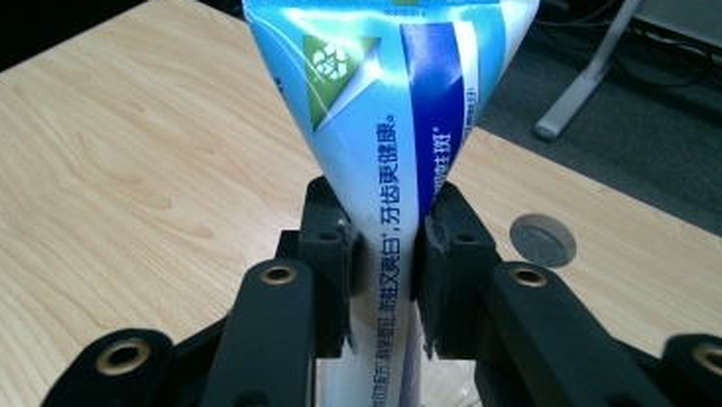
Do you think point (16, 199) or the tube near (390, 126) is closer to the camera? The tube near (390, 126)
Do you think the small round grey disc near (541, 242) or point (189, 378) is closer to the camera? Point (189, 378)
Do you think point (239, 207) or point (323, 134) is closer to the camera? Point (323, 134)
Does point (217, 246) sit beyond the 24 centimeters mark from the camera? Yes
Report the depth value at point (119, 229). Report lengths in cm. About 32.8 centimeters
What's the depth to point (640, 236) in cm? About 34.0 centimeters
